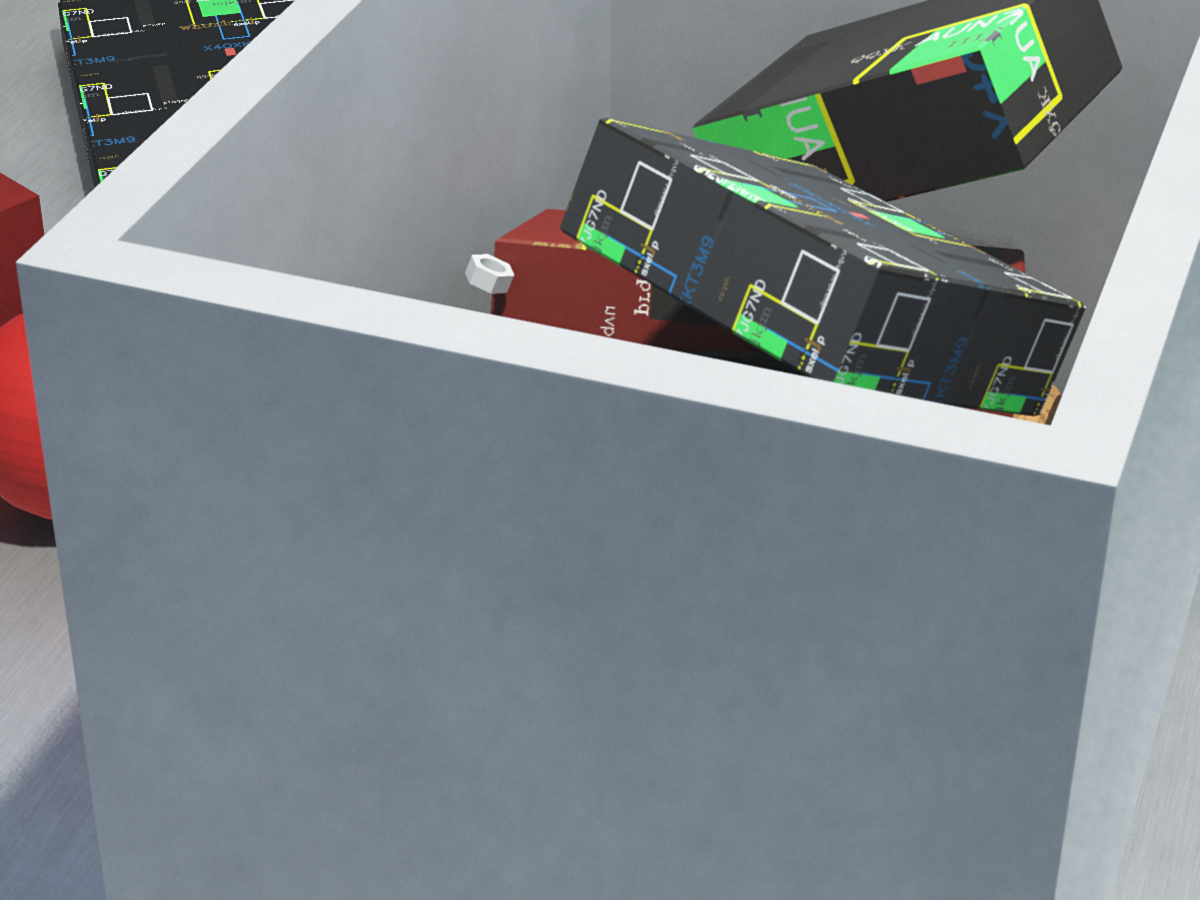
Prompt: depth of point (489, 787)
Round it.
Response: Looking through the camera, point (489, 787) is about 50 centimetres away.

Prompt: Is point (552, 378) located more distant from the camera compared to the box at pixel (925, 93)?
Response: no

Prompt: What's the distance between point (309, 887) and the box at pixel (925, 93)? Round it.
Response: The estimated distance from the box at pixel (925, 93) to point (309, 887) is 23 centimetres.

Prompt: Is the nut at pixel (489, 274) more distant from the camera than 33 centimetres?
Response: yes

Prompt: In the actual world, point (1140, 510) is how far from the nut at pixel (489, 274)? Round it.
Response: Going straight from point (1140, 510) to the nut at pixel (489, 274) covers 19 centimetres.

